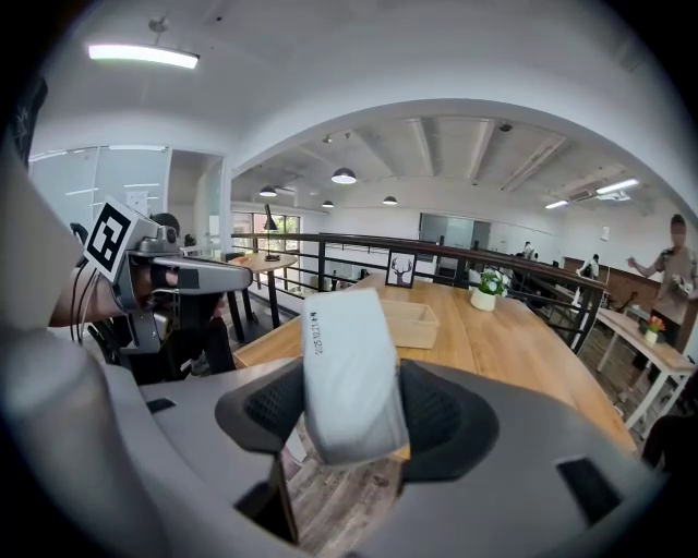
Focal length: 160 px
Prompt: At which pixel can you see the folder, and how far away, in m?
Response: can't see any folder

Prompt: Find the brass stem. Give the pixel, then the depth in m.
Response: not in the image

